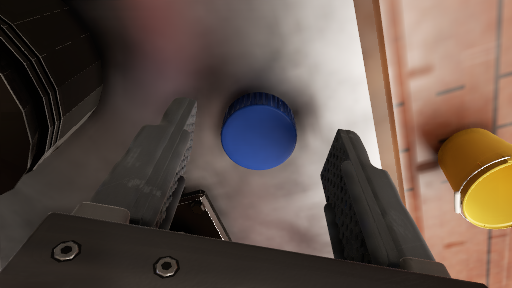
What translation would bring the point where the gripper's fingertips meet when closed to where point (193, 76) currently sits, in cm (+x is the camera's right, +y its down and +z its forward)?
(-3.4, -3.1, 0.6)

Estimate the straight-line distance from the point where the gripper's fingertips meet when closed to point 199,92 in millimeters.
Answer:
41

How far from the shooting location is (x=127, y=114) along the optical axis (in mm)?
171

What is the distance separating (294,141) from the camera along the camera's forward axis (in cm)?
15.8

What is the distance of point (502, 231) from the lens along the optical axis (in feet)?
4.718

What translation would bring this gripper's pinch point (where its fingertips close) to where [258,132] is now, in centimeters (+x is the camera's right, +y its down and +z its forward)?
(-0.2, -0.4, 0.3)

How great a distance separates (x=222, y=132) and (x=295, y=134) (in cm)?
3.6

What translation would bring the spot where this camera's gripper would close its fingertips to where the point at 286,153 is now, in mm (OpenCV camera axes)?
(12, 7, 9)

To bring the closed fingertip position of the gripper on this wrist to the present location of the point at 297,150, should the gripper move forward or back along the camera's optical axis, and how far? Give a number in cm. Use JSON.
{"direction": "forward", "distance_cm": 2.6}

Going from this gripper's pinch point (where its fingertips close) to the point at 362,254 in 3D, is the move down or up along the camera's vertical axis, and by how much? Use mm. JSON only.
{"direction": "down", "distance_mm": 37}

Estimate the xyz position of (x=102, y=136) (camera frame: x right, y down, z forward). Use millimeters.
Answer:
(-85, -4, 178)

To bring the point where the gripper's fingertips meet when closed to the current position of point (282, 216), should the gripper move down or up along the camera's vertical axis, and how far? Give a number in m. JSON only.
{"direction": "down", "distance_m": 0.049}

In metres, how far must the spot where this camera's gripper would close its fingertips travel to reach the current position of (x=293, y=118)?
0.021

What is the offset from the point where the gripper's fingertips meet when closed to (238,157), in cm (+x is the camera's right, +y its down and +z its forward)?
(-1.2, 0.9, 1.1)

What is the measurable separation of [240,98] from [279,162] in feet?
0.125

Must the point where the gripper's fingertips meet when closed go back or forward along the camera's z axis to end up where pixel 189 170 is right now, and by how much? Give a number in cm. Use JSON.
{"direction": "forward", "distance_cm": 3.5}

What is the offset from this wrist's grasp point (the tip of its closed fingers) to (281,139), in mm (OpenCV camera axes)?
(9, 0, 4)

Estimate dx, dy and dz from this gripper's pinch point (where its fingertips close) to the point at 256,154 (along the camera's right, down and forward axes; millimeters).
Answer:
(-3, 7, 9)

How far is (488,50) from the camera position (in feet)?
3.376

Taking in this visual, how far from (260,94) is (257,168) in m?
0.038
